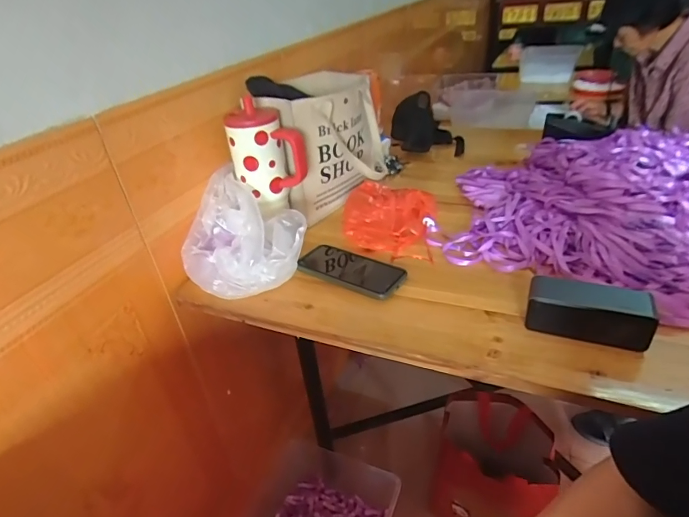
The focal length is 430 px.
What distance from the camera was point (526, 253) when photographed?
67.2 centimetres

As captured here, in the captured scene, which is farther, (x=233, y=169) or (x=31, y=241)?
(x=233, y=169)

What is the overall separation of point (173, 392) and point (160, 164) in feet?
1.245

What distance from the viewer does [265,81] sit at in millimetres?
782

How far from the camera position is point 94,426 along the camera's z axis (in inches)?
23.20

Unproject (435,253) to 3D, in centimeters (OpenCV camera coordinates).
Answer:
(14.7, -0.8, 69.2)

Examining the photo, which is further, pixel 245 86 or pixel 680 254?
pixel 245 86

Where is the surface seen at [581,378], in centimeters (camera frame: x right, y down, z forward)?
(25.9, 13.1, 47.1)

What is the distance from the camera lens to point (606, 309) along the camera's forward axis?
1.583 feet

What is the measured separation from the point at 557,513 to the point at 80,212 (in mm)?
601

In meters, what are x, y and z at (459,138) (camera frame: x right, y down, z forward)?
(0.291, -0.305, 1.094)

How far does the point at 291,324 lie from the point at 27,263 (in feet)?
1.019

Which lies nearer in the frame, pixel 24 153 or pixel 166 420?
pixel 24 153

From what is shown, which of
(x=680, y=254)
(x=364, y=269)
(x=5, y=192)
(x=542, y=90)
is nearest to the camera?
(x=5, y=192)

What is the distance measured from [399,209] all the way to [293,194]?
7.73 inches

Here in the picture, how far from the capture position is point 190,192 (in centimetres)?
73.4

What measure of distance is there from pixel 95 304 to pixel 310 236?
35.3 cm

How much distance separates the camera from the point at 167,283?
0.660m

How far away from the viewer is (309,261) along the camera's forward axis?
2.852 feet

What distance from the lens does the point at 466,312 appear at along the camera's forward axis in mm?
577

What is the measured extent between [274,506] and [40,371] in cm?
74.3

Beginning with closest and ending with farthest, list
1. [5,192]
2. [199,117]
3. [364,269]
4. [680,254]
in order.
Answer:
[5,192] → [680,254] → [199,117] → [364,269]

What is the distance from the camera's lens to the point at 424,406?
1.171 m
